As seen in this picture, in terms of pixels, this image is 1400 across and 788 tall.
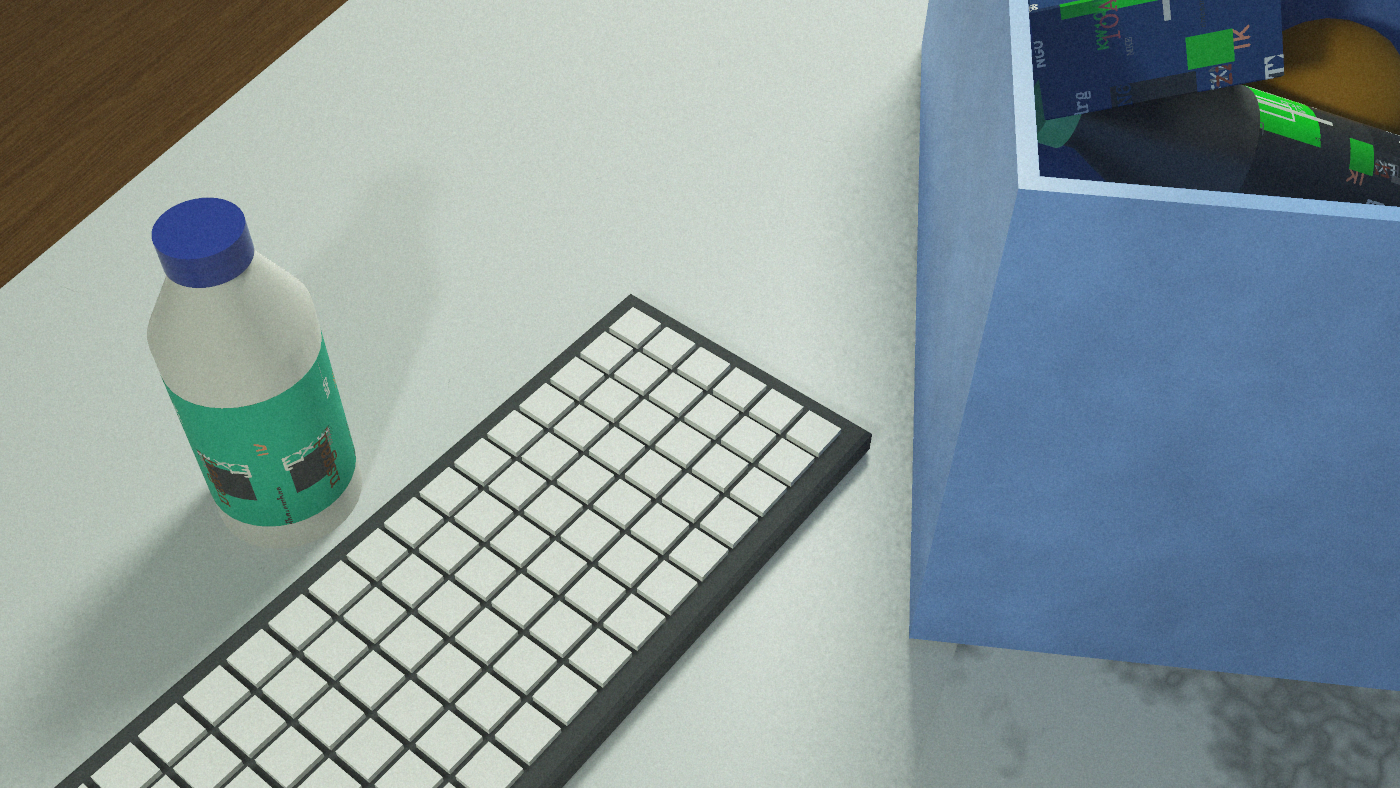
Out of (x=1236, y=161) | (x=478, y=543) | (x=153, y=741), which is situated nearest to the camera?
(x=153, y=741)

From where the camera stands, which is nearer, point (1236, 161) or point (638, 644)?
point (638, 644)

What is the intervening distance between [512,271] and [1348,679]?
1.278 ft

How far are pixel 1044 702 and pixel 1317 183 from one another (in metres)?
0.248

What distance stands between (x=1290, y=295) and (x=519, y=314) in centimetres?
35.4

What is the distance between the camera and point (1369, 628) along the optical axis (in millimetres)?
479

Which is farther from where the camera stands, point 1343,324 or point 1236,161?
point 1236,161

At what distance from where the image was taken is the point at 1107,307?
0.379 meters

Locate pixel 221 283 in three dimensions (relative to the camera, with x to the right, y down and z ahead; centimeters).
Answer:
(-15.7, -3.6, 45.5)

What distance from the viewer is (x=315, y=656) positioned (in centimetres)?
49.3

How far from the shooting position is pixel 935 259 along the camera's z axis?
0.560 metres

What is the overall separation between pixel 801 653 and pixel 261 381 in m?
0.218

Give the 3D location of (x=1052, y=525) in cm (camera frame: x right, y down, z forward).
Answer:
(11.6, 4.3, 45.6)

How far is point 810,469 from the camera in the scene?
1.819 ft

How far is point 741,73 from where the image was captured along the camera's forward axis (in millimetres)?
749

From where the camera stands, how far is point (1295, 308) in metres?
0.372

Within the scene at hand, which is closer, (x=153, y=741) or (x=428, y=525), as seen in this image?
(x=153, y=741)

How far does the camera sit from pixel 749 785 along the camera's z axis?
0.481 meters

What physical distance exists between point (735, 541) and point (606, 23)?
0.371 meters

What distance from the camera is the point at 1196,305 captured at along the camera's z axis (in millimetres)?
375

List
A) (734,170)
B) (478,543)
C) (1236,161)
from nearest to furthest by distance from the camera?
(478,543), (1236,161), (734,170)

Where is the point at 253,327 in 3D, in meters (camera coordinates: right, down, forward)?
(-0.151, -0.022, 0.466)

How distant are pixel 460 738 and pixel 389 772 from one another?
2.6cm
